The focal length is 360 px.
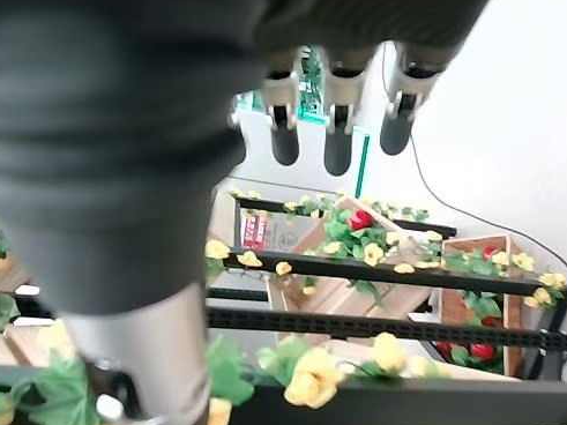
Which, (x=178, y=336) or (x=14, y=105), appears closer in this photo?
(x=14, y=105)

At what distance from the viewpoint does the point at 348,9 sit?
0.254 feet

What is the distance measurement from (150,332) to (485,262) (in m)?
0.934

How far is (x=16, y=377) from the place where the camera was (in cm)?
19.4

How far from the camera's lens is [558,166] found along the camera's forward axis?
3.394 ft

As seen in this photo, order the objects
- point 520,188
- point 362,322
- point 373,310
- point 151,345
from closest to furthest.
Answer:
point 151,345 < point 362,322 < point 373,310 < point 520,188

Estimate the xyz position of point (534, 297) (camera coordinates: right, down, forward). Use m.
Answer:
(0.588, 0.199, 0.832)

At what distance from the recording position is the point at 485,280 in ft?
2.639

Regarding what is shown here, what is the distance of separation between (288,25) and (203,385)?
0.257 feet

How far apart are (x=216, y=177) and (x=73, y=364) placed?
19.9 centimetres

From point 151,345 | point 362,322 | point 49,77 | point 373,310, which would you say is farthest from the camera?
point 373,310

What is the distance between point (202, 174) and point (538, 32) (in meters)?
1.559

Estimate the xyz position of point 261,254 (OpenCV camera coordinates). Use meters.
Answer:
(-0.043, 0.083, 0.707)

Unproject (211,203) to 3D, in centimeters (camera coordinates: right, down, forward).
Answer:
(-1.3, -0.1, 6.7)

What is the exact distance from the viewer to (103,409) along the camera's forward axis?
0.238 ft

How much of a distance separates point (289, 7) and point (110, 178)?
1.63 inches

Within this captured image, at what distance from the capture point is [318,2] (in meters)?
0.074

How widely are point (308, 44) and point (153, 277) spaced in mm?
62

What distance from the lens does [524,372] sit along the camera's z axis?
0.874 metres

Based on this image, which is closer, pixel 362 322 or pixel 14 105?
pixel 14 105

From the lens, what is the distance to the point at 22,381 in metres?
0.190

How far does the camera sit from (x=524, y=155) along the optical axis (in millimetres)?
1190

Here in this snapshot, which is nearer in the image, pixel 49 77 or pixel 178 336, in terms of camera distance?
pixel 49 77
